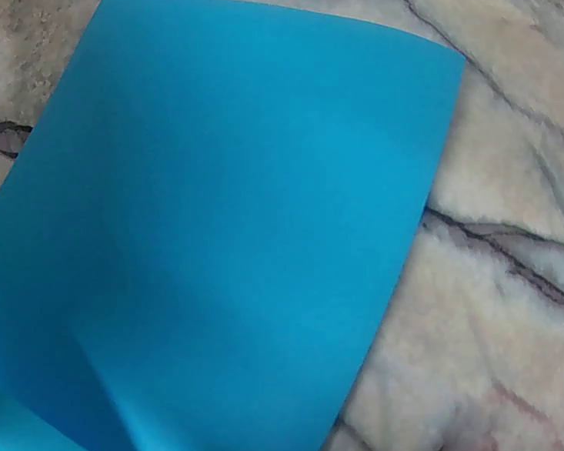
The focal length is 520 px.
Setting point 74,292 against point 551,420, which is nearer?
point 551,420

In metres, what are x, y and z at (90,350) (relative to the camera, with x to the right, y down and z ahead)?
(-0.039, 0.026, 0.101)

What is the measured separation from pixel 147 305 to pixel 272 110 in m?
0.049

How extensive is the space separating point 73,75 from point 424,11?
0.298 feet

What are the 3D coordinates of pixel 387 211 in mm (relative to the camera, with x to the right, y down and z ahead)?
(21, -3, 99)

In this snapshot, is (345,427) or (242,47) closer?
(345,427)

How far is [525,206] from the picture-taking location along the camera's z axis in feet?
0.314

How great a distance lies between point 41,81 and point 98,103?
0.024 metres

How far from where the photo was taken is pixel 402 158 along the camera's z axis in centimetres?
10.2

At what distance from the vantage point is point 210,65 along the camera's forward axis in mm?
116

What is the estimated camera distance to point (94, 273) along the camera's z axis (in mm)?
106

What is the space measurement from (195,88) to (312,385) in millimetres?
69

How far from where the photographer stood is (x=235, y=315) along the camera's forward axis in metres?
0.098

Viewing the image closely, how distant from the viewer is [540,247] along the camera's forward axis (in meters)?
0.093

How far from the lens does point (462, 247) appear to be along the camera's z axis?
3.77 inches

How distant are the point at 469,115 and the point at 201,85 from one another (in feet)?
0.198

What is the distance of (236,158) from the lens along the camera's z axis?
0.108 m

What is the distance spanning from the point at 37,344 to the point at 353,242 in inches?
2.79

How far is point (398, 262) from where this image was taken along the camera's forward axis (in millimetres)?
96

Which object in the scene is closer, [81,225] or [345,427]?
[345,427]

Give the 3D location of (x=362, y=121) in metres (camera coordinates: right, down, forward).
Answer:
(0.017, -0.021, 0.105)
